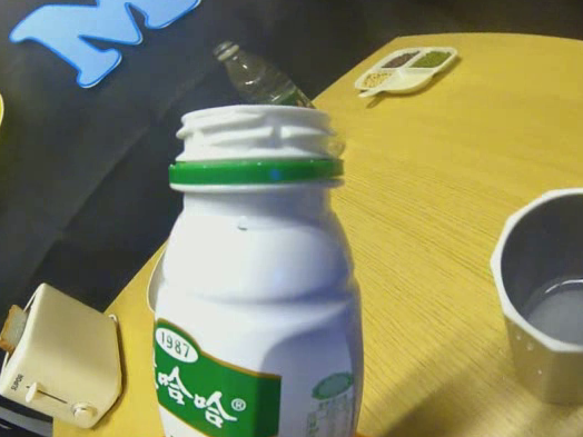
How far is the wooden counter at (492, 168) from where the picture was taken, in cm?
About 29.8 centimeters.
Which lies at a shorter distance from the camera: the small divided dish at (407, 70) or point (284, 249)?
Point (284, 249).
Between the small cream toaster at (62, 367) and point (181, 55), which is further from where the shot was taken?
Point (181, 55).
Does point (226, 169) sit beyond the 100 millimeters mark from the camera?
No.
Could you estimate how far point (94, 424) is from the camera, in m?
About 0.358 meters.
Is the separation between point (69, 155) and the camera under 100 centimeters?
Yes.
